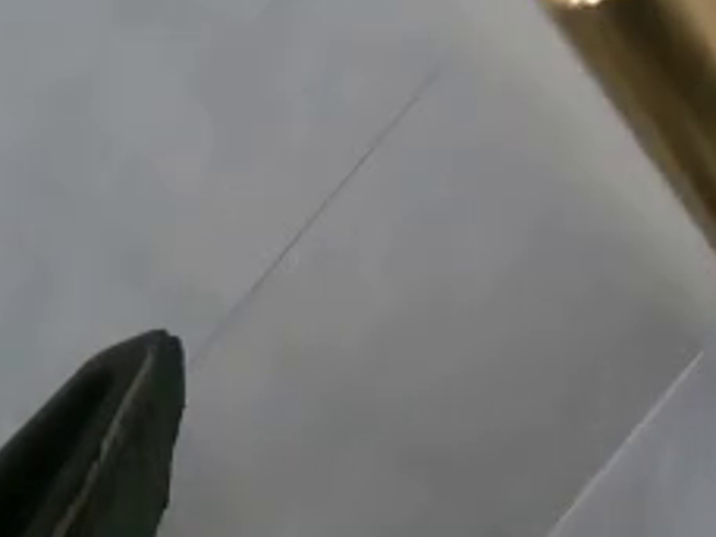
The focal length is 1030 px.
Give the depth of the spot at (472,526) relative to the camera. ~82.2 cm
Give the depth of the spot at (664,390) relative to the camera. ~84.9 cm
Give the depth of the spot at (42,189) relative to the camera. ~56.6 cm
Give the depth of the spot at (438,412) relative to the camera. ~75.0 cm
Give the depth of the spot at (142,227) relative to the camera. ~59.7 cm
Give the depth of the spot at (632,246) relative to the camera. ~73.1 cm
